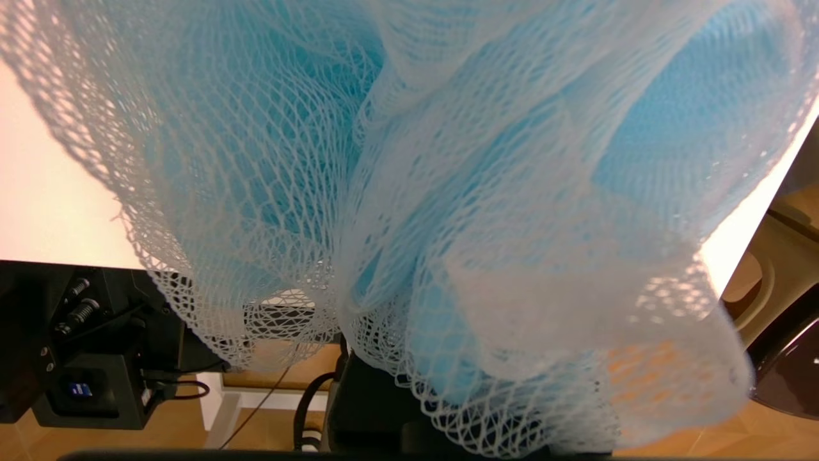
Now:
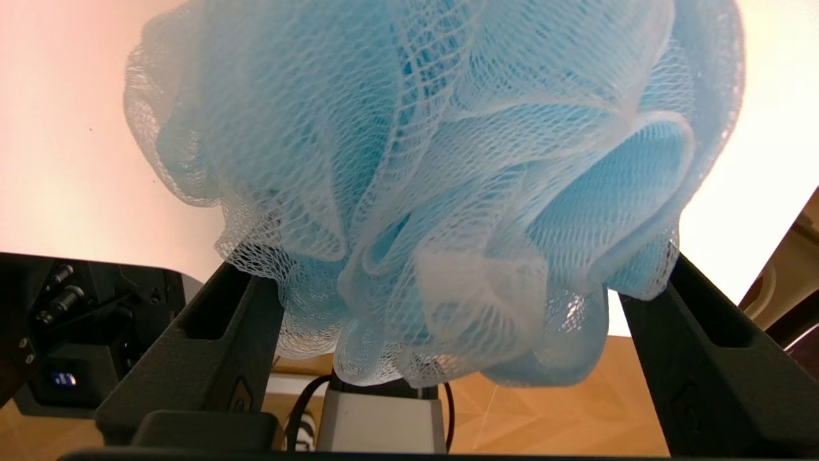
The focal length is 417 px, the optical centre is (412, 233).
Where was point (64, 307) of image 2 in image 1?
[81, 319]
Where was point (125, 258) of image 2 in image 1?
[140, 264]
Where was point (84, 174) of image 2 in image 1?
[102, 186]
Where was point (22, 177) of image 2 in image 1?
[47, 191]
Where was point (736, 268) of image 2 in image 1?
[717, 256]
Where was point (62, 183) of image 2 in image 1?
[83, 195]
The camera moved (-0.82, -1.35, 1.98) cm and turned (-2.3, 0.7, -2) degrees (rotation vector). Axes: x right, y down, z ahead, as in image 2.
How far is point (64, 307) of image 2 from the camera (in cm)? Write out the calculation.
Match in image 1: (81, 319)
Lens distortion: small
Without the rotation = (81, 319) rotated by (2.3, -0.7, 2) degrees = (72, 291)
Shift in y = 291 − 307 = -16 px
Pixels from centre = 291 − 233 = 58 px
Depth = (focal length × move down − pixels from centre × move ahead) ÷ shift = (417 × (-1.35) − 58 × 1.98) ÷ (-16) = (-562.95 − 114.84) ÷ (-16) = -677.79 ÷ (-16) = 42.4 cm
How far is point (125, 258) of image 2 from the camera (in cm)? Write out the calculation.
Match in image 1: (140, 264)
Lens distortion: small
Without the rotation = (140, 264) rotated by (2.3, -0.7, 2) degrees = (133, 238)
Shift in y = 238 − 258 = -20 px
Pixels from centre = 238 − 233 = 5 px
Depth = (focal length × move down − pixels from centre × move ahead) ÷ shift = (417 × (-1.35) − 5 × 1.98) ÷ (-20) = (-562.95 − 9.9) ÷ (-20) = -572.85 ÷ (-20) = 28.6 cm
